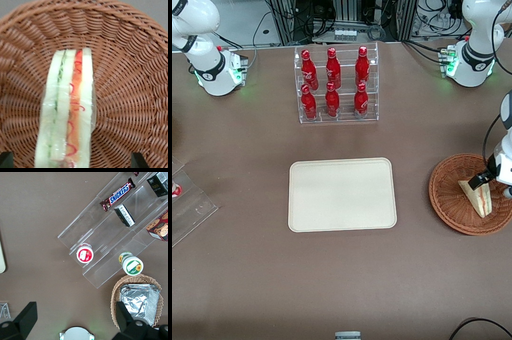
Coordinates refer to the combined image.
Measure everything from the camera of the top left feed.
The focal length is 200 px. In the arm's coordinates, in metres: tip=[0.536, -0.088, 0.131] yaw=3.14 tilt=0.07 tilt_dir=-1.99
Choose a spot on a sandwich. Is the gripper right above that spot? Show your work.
Sandwich: at (67, 120)
Spot straight below the gripper: (74, 151)
Offset right in the picture ≈ -0.006 m
Offset up in the picture ≈ 0.024 m
Picture right, in the arm's axes = (cos(yaw), sin(yaw)) = (cos(3.14), sin(3.14)) = (-1.000, 0.002)
Picture up, in the arm's axes = (-sin(yaw), cos(yaw)) = (-0.002, -1.000)
Move = offset right × picture right + offset up × picture up = -0.006 × (-1.000, 0.002) + 0.024 × (-0.002, -1.000) = (0.006, -0.024) m
New position = tip + move = (0.536, -0.088) + (0.006, -0.024) = (0.542, -0.112) m
Length of the move = √(0.006² + (-0.024)²) = 0.025 m
Lined up (within 0.02 m)? 0.025 ≥ 0.02, so no
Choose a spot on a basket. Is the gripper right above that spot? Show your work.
Basket: at (149, 95)
Spot straight below the gripper: (74, 151)
Offset right in the picture ≈ 0.102 m
Offset up in the picture ≈ 0.034 m
Picture right, in the arm's axes = (cos(yaw), sin(yaw)) = (cos(3.14), sin(3.14)) = (-1.000, 0.002)
Picture up, in the arm's axes = (-sin(yaw), cos(yaw)) = (-0.002, -1.000)
Move = offset right × picture right + offset up × picture up = 0.102 × (-1.000, 0.002) + 0.034 × (-0.002, -1.000) = (-0.102, -0.034) m
New position = tip + move = (0.536, -0.088) + (-0.102, -0.034) = (0.434, -0.122) m
Length of the move = √((-0.102)² + (-0.034)²) = 0.108 m
Lined up (within 0.02 m)? 0.108 ≥ 0.02, so no
